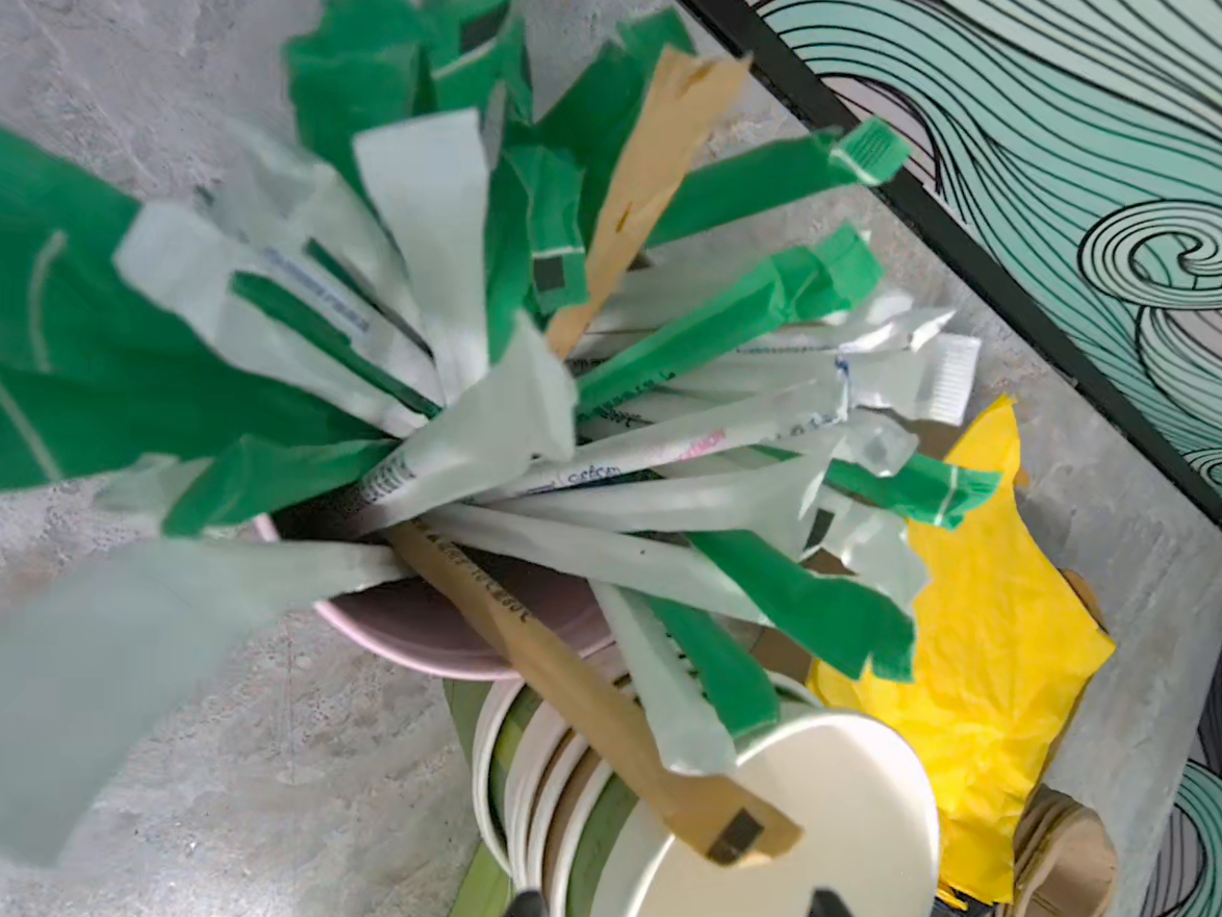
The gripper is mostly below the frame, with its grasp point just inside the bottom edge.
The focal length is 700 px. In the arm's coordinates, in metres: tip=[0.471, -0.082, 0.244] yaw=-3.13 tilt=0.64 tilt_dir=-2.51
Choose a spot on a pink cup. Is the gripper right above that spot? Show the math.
Pink cup: pixel (432, 644)
Where the gripper would land: (394, 589)
Error right in the picture ≈ -0.014 m, ignoring height (the point only appears right of the landing spot because of the viewpoint)
Error up in the picture ≈ 0.016 m, ignoring height (the point only appears below the landing spot because of the viewpoint)
Picture right, in the arm's axes = (cos(yaw), sin(yaw)) = (cos(-3.13), sin(-3.13)) = (-1.000, -0.012)
Picture up, in the arm's axes = (-sin(yaw), cos(yaw)) = (0.012, -1.000)
Move = error right * picture right + error up * picture up = -0.014 * (-1.000, -0.012) + 0.016 * (0.012, -1.000) = (0.014, -0.016) m
Goal = tip + move = (0.471, -0.082) + (0.014, -0.016) = (0.485, -0.098) m
Distance to move = sqrt(0.014^2 + (-0.016)^2) = 0.021 m
Lined up (within 0.02 m)? 0.021 >= 0.02, so no
